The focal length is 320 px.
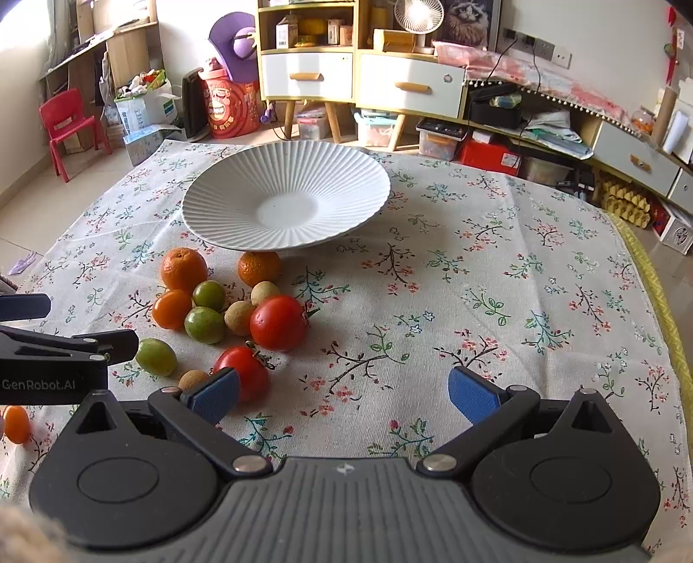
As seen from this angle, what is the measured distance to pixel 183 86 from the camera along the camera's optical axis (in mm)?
1058

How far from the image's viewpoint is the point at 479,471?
50 millimetres

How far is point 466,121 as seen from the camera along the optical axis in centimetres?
97.4

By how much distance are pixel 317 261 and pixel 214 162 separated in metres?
0.285

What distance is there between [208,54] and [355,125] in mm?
806

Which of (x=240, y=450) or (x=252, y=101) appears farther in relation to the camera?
(x=252, y=101)

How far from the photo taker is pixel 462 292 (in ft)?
0.862

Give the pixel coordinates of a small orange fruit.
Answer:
(16, 425)

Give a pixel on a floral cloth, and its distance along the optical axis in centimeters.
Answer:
(498,282), 27.0 centimeters

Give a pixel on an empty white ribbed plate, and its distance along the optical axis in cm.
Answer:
(286, 204), 34.0 cm

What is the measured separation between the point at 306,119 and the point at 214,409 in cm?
132.0

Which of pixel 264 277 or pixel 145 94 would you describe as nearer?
pixel 264 277

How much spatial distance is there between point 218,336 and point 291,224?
0.465 ft

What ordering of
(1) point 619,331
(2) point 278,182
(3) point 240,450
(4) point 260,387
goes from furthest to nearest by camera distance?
1. (2) point 278,182
2. (1) point 619,331
3. (4) point 260,387
4. (3) point 240,450

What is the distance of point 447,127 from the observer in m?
1.041

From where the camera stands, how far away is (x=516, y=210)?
345mm

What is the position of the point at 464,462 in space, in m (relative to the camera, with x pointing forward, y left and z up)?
(0.055, -0.024, -0.033)

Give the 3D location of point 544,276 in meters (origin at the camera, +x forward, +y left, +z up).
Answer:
(0.273, -0.198, 0.018)

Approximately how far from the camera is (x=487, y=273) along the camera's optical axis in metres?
0.278

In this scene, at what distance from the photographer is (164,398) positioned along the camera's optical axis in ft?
0.258
